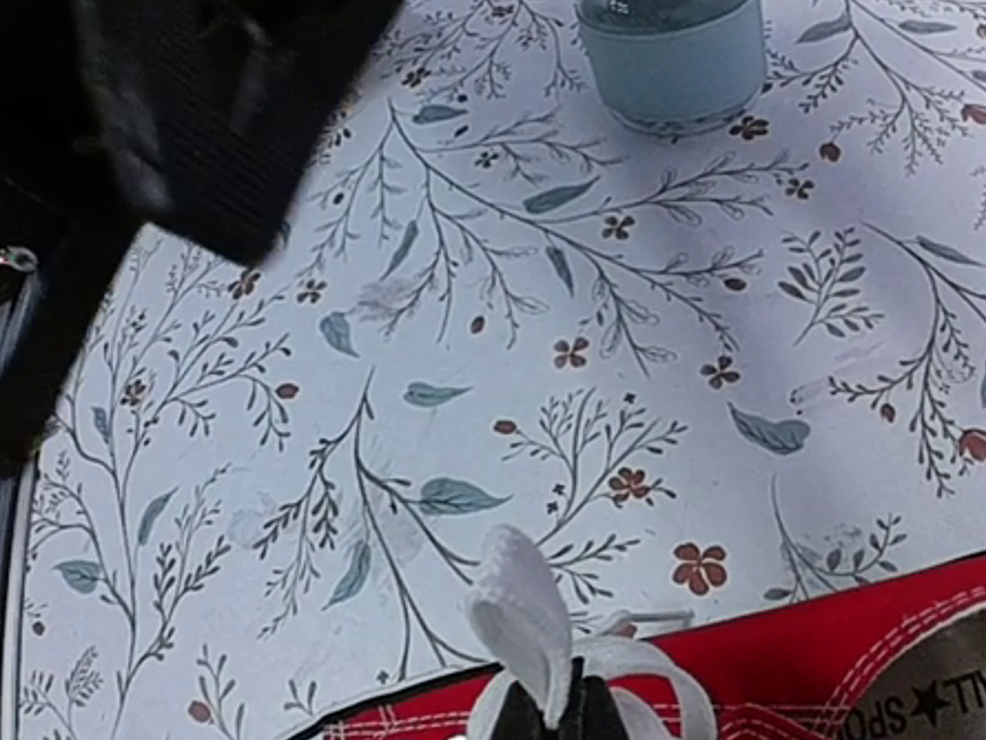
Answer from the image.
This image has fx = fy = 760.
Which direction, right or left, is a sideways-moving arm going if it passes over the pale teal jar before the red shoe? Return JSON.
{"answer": "right"}
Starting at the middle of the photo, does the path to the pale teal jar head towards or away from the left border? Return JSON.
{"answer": "away from"}
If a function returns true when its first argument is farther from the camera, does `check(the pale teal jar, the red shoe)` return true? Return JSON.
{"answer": "yes"}
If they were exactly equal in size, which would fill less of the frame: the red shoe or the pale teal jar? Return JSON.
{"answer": "the pale teal jar"}
